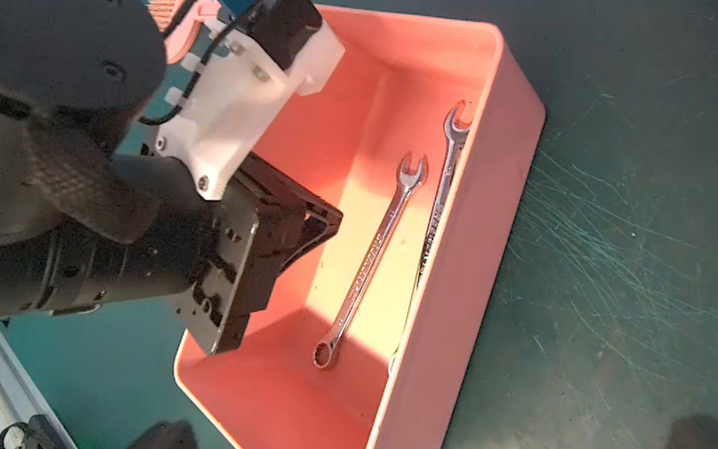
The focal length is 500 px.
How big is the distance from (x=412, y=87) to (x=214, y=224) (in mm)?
182

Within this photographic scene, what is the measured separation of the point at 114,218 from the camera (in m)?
0.171

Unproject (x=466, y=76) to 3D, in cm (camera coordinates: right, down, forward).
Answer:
(7.0, -8.9, 31.2)

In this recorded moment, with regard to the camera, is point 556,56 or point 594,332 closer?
point 594,332

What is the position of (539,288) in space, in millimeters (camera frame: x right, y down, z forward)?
(102, 32, 275)

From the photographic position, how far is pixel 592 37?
27.6 centimetres

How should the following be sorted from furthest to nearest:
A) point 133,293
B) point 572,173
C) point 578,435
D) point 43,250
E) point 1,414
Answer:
point 1,414, point 572,173, point 578,435, point 133,293, point 43,250

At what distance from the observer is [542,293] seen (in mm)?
274

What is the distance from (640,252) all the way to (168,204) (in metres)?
0.222

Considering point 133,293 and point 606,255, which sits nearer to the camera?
point 133,293

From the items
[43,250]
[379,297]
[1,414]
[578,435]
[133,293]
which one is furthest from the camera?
[1,414]

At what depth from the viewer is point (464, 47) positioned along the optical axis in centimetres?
26.4

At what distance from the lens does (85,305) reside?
21.5cm

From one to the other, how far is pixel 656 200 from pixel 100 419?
53.9cm

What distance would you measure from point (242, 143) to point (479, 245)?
12.6 centimetres

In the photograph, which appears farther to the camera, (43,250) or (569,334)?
(569,334)

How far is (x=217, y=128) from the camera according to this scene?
221 millimetres

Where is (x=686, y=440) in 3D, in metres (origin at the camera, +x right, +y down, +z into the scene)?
(0.060, 0.037, 0.090)

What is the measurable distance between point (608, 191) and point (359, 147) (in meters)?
0.183

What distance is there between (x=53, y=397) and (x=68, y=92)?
0.584 m

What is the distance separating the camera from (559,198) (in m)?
0.275

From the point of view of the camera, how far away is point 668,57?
0.247m

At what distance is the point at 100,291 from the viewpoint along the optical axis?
0.214 metres
